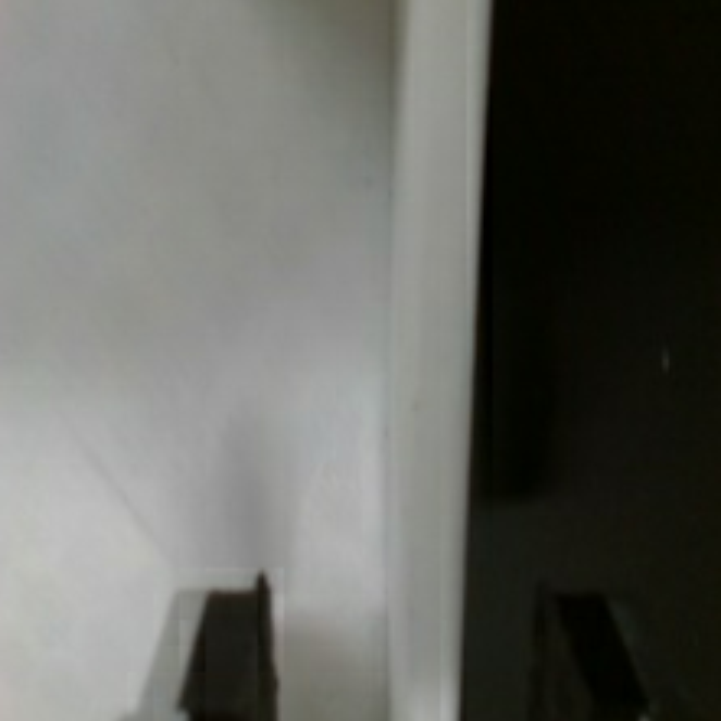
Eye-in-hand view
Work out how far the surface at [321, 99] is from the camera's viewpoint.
About 79 mm

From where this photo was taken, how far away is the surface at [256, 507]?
About 91 mm

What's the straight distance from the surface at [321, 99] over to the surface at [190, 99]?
About 20 mm

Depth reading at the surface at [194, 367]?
About 86 mm

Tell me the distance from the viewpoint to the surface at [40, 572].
About 92 mm

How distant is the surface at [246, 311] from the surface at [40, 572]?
About 46 mm

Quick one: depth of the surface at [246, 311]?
About 85 mm

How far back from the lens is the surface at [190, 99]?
About 78 mm

